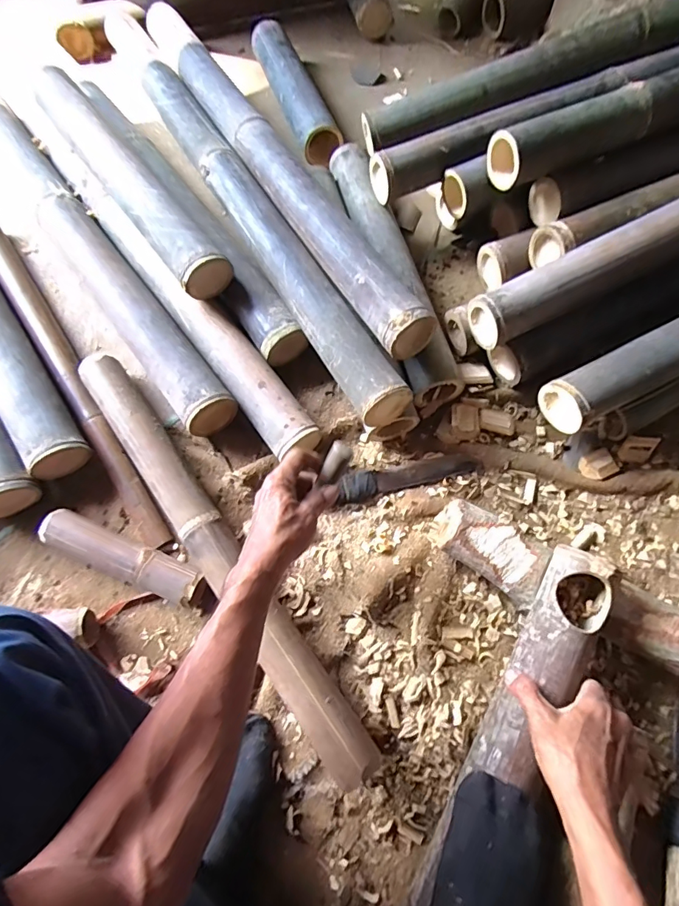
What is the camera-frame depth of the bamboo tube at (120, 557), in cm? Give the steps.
Opposite edges: (41, 522), (197, 592)
Physical size across the view ≈ 23.2 cm
Size in the image = √((197 − 41)² + (592 − 522)²) = 171 px
Focal length ≈ 460 px
Depth = focal length × physical size / size in the image = 460 × 23.2 / 171 = 62.4 cm
